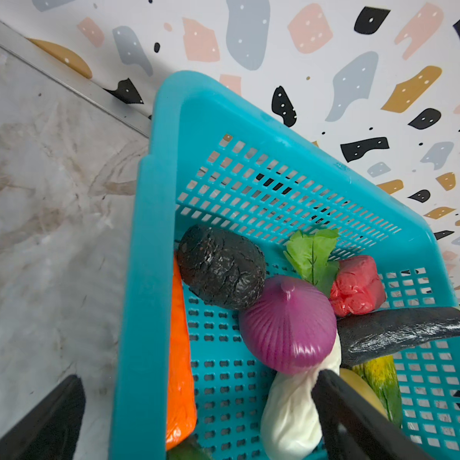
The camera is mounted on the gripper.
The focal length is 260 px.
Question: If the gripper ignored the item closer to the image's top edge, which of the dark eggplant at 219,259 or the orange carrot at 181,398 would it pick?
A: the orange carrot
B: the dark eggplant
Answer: A

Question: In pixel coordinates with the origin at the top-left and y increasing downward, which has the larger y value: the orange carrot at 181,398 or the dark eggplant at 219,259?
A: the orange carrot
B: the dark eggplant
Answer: A

